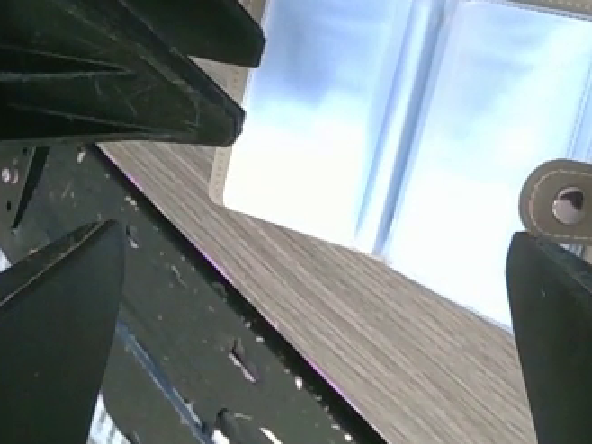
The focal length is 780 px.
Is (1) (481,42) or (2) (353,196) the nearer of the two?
(1) (481,42)

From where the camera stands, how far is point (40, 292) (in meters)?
0.112

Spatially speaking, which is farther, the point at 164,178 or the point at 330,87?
the point at 164,178

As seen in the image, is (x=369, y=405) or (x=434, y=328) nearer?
(x=434, y=328)

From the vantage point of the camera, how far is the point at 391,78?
0.260 m

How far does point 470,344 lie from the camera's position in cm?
26.1

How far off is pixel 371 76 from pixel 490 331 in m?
0.094

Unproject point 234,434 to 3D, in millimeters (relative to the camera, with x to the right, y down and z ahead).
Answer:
(-26, 92, 349)

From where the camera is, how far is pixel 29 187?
1.544ft

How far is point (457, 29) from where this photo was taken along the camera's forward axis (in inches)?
9.64

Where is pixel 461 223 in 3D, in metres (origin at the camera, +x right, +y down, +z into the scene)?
(0.053, 0.000, 0.246)

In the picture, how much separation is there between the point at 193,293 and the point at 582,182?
21.6 centimetres

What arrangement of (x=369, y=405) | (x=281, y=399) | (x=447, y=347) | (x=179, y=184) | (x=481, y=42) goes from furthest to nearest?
(x=179, y=184)
(x=281, y=399)
(x=369, y=405)
(x=447, y=347)
(x=481, y=42)

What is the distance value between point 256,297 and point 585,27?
0.590ft

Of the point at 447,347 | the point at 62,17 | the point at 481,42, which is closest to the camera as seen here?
the point at 62,17

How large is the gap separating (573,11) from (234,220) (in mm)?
175

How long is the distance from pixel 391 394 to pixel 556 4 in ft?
0.483

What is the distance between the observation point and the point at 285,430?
32.5cm

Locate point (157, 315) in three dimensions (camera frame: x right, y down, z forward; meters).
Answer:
(-0.067, 0.045, 0.387)

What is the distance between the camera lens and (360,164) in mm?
270

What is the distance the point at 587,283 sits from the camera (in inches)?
4.38

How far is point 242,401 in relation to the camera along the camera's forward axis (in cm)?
34.5

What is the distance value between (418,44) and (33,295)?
0.589ft
